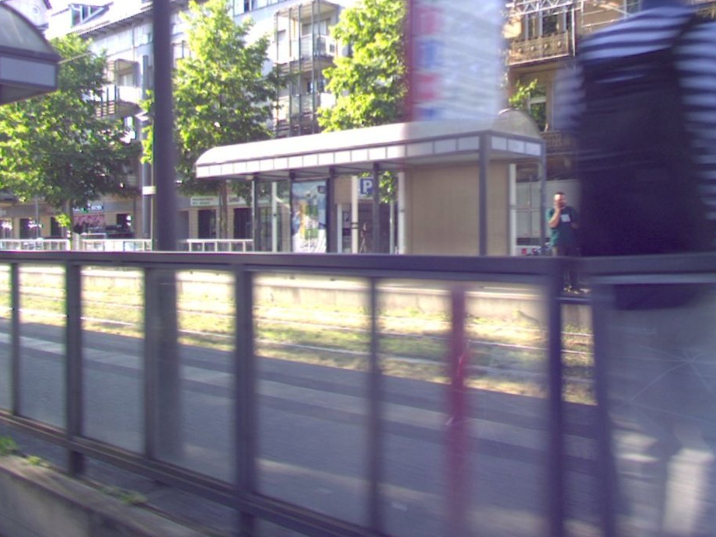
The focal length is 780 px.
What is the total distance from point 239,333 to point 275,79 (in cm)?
2708

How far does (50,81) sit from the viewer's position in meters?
7.38

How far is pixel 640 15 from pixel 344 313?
38.9ft

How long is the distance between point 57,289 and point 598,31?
69.3ft

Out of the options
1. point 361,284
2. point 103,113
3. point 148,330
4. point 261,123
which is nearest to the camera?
point 148,330

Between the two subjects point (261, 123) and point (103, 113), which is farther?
point (103, 113)

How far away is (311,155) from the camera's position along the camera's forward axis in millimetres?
15660

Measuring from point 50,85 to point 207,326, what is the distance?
5089 mm

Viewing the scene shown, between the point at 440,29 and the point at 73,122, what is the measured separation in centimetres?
5881

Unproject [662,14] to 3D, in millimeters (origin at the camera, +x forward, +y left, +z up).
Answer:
(1748, -708, 573)

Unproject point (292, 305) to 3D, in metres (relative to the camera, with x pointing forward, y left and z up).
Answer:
(15.28, 1.27, -0.70)

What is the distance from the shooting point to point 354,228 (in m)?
17.4

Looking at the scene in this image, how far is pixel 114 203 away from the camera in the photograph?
52.6 m

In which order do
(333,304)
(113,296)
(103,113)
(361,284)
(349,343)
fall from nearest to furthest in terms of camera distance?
(349,343) < (333,304) < (361,284) < (113,296) < (103,113)

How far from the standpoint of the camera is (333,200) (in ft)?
58.1

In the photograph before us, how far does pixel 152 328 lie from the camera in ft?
37.0

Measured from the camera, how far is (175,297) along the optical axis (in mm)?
17992

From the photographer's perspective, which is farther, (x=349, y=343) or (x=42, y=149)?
(x=42, y=149)

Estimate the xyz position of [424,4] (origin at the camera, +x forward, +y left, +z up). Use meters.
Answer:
(2.21, -0.19, 0.75)

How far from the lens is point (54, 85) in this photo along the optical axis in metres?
7.36

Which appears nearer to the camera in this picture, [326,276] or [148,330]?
[148,330]

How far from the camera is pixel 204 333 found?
11045 mm

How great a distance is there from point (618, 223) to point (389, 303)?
1192 centimetres
